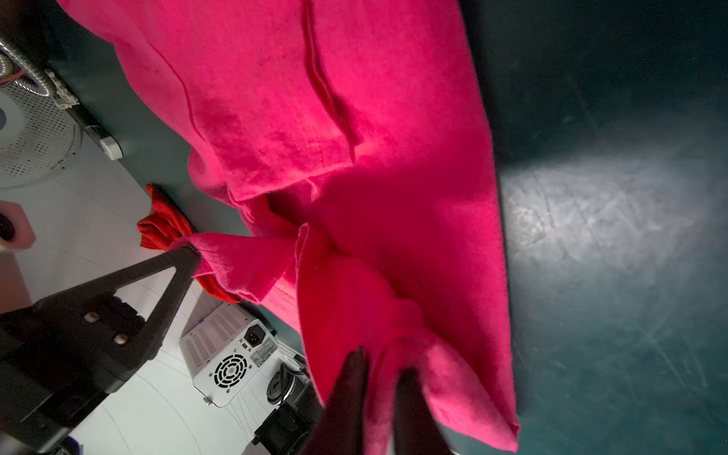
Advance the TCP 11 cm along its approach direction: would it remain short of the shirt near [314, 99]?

No

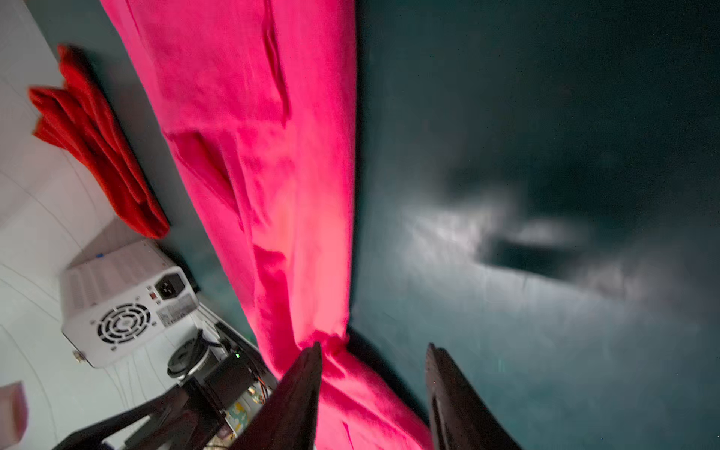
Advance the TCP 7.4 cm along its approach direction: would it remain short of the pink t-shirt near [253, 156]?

Yes

